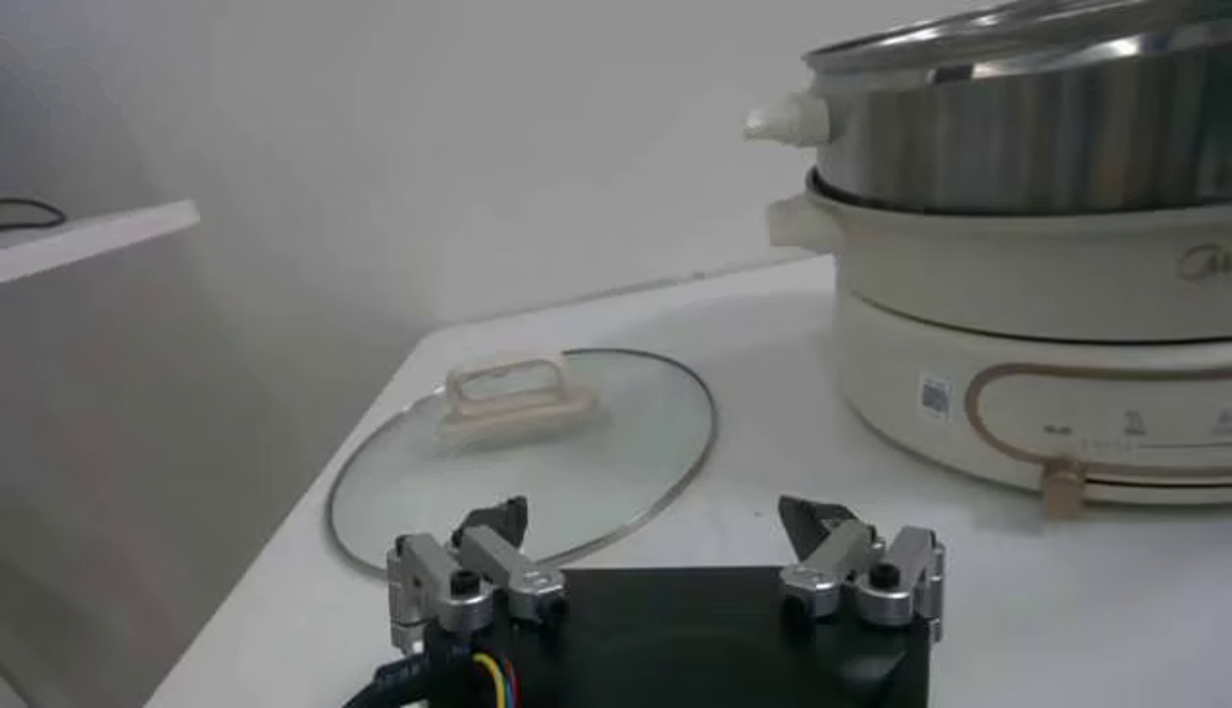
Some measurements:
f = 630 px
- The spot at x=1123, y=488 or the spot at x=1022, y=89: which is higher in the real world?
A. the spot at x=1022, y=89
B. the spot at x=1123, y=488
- A
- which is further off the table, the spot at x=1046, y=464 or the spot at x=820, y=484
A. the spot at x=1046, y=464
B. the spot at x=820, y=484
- A
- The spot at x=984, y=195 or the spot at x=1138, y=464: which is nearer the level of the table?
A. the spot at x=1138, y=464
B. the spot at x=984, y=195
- A
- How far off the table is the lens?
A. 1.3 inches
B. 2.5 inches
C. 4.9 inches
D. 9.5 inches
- D
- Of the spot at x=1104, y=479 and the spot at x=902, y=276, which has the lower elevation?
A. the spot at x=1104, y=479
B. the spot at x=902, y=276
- A
